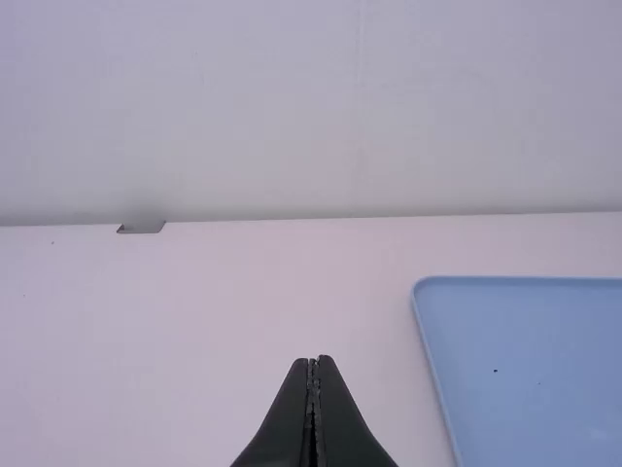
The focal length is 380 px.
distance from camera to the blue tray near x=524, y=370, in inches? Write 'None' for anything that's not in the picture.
12.8
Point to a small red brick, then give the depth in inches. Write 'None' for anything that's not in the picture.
None
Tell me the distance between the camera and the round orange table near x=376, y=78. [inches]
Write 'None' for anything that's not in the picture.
None
